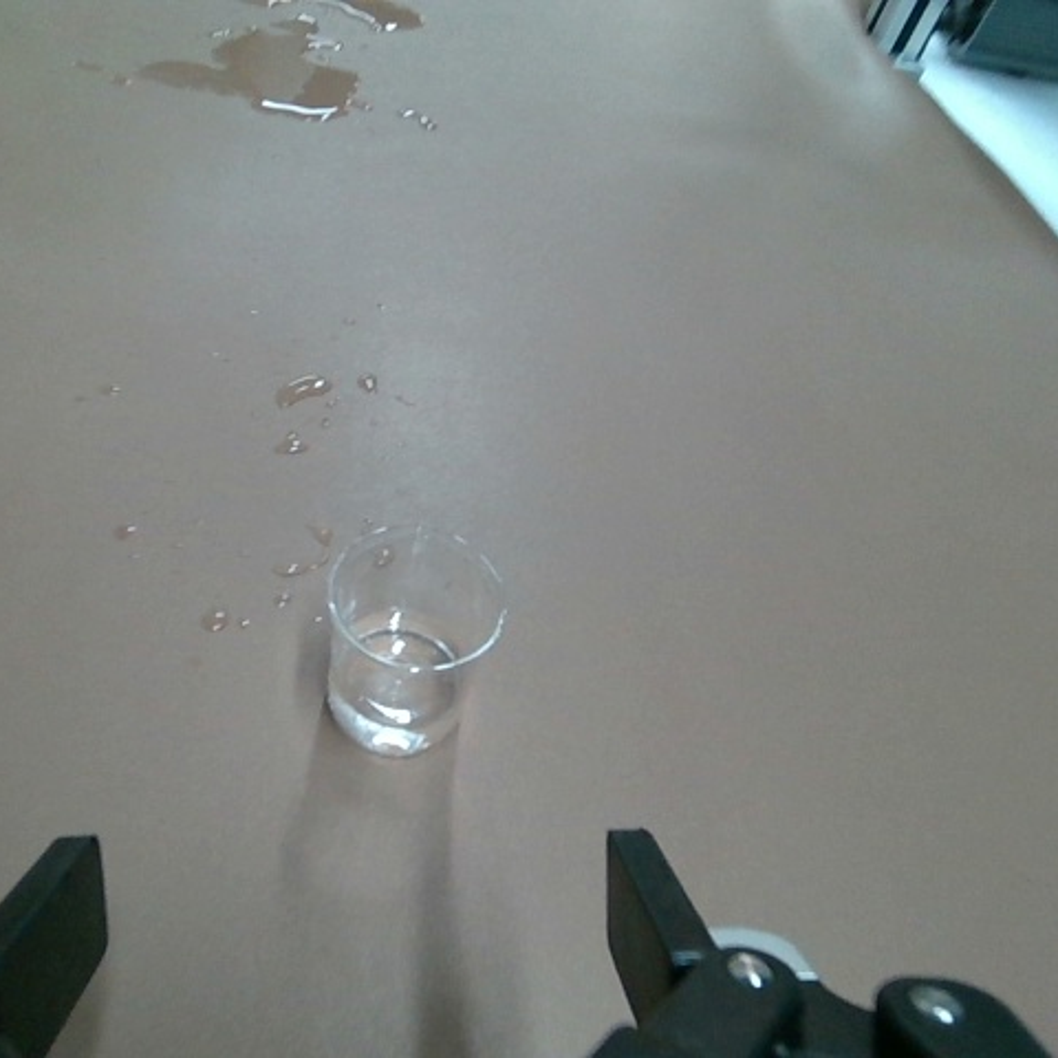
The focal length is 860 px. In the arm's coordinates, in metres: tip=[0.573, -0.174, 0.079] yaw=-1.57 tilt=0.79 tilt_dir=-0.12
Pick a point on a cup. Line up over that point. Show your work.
Cup: at (413, 594)
Spot straight below the gripper: (334, 954)
Offset right in the picture ≈ 0.023 m
Offset up in the picture ≈ 0.123 m
Picture right, in the arm's axes = (cos(yaw), sin(yaw)) = (cos(-1.57), sin(-1.57)) = (0.001, -1.000)
Picture up, in the arm's axes = (-sin(yaw), cos(yaw)) = (1.000, 0.001)
Move = offset right · picture right + offset up · picture up = 0.023 · (0.001, -1.000) + 0.123 · (1.000, 0.001) = (0.123, -0.023) m
Goal = tip + move = (0.573, -0.174) + (0.123, -0.023) = (0.696, -0.197) m
Length of the move = √(0.123² + (-0.023)²) = 0.125 m
Already lined up (within 0.02 m)? 0.125 ≥ 0.02, so no
